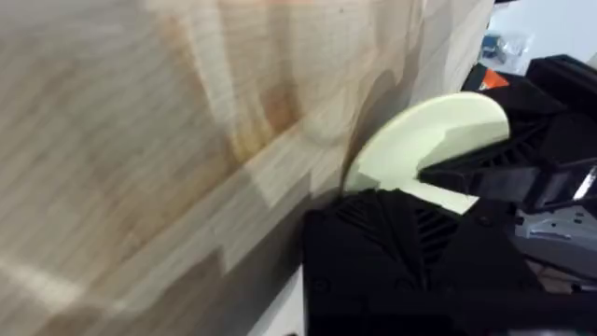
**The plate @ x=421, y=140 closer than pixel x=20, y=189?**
No

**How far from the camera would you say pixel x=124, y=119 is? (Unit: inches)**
2.5 inches

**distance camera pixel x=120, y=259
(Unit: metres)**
0.072 metres

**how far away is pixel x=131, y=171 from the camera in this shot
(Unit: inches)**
2.6 inches

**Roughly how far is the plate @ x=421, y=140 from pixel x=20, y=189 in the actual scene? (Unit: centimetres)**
18.0 centimetres

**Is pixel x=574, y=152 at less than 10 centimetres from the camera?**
No

